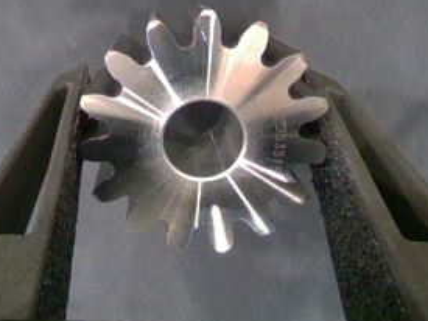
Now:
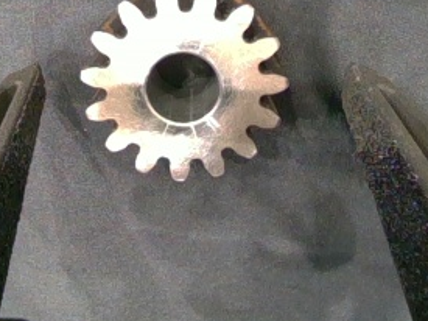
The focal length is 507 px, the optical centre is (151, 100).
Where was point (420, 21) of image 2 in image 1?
out of view
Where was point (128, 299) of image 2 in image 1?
out of view
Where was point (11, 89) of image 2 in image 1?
on the gripper
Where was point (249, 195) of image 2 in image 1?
out of view
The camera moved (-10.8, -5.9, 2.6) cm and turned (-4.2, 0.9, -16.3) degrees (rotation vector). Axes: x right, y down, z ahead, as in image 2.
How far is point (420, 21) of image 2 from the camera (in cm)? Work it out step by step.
In image 1: out of view, so can't triangulate
Estimated depth ≈ 11.5 cm
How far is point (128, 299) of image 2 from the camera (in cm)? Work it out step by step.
In image 1: out of view, so can't triangulate
Estimated depth ≈ 14.9 cm
